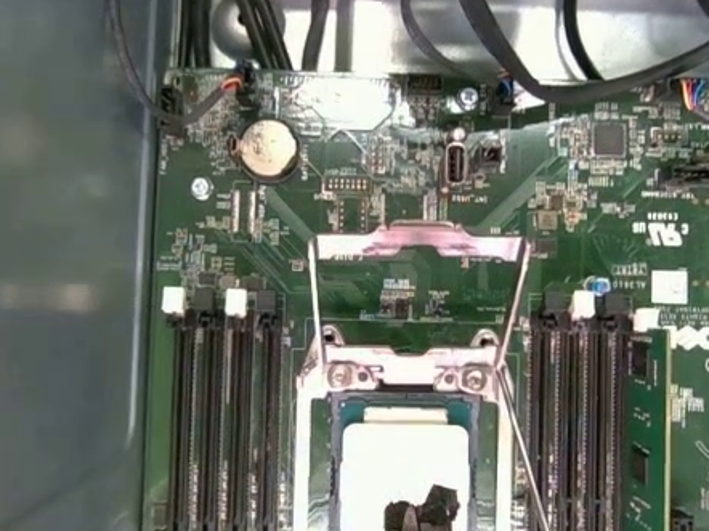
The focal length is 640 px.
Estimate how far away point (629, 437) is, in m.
0.218
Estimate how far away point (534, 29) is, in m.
0.248
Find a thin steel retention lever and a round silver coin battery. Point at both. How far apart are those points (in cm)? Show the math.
Thin steel retention lever: at (526, 469), depth ≈ 22.2 cm
Round silver coin battery: at (267, 146), depth ≈ 22.3 cm
Difference across the image ≈ 14.5 cm
Depth difference = 22.3 - 22.2 = 0.1 cm
Straight-line distance = √(difference across the image² + depth difference²) = √(14.5² + 0.1²) = 14.5 cm
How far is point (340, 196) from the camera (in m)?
0.229
